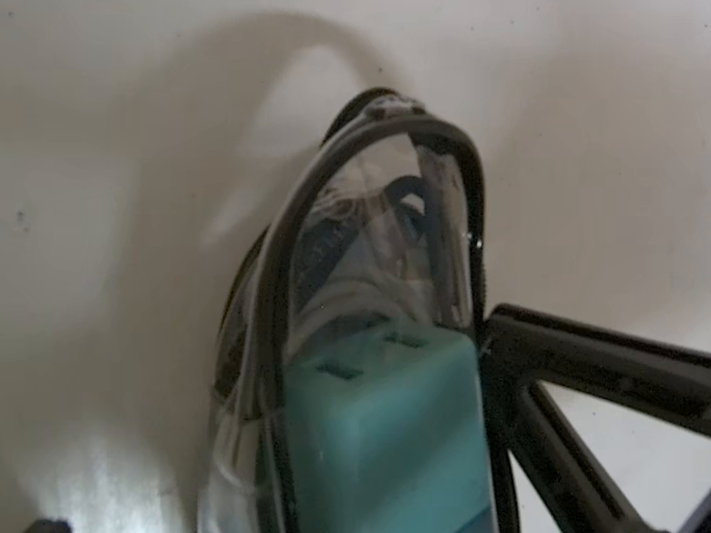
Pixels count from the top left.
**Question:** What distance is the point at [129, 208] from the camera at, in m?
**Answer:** Roughly 0.104 metres from the viewpoint.

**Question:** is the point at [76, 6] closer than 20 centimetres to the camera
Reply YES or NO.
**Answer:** YES

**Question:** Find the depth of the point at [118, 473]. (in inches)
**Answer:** Depth: 4.3 inches.

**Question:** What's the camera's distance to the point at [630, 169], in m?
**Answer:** The camera is 0.239 metres from the point at [630, 169].

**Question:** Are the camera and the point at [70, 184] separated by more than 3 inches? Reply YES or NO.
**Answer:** YES

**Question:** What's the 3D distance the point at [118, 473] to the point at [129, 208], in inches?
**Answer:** My estimate is 1.7 inches.

